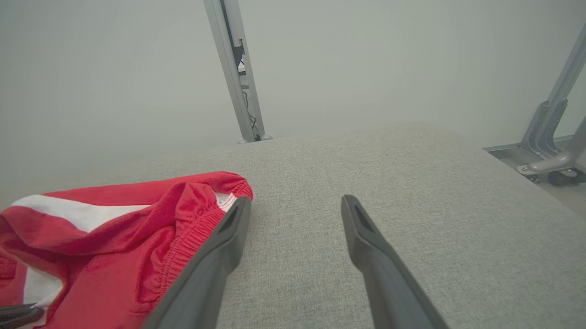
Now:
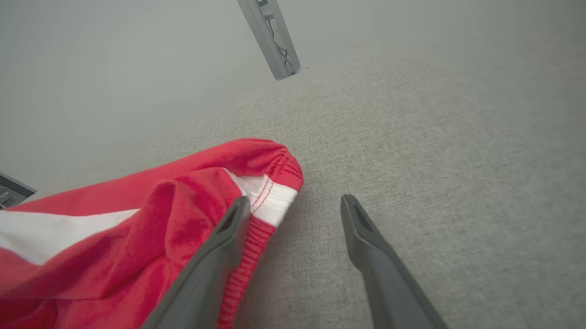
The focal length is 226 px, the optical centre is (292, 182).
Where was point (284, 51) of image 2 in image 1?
[254, 119]
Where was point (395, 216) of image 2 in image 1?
[298, 225]
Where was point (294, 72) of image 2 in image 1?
[258, 136]
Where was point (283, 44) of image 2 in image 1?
[253, 114]
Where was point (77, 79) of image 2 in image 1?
[60, 97]
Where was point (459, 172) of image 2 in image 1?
[332, 208]
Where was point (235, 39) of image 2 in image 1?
[217, 102]
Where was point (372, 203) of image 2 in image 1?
[288, 218]
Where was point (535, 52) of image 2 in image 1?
[387, 158]
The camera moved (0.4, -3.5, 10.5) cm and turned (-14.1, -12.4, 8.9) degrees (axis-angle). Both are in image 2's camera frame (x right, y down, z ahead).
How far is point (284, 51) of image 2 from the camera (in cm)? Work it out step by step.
Match in image 1: (254, 119)
Lens distortion: small
Without the rotation = (254, 119) rotated by (14.1, 12.4, -8.9) degrees = (287, 59)
Disparity in y = 59 − 51 = 8 px, too small to triangulate
Depth ≈ 54.0 cm
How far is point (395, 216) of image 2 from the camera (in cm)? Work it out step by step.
Match in image 1: (298, 225)
Lens distortion: small
Without the rotation = (298, 225) rotated by (14.1, 12.4, -8.9) degrees = (350, 164)
Disparity in y = 164 − 216 = -52 px
Pixels from centre = 164 − 182 = -18 px
Depth = (focal length × move down − pixels from centre × move ahead) / disparity = (226 × (-3.5) − (-18) × 10.5) / (-52) = (-791 − (-189)) / (-52) = -602 / (-52) = 11.6 cm
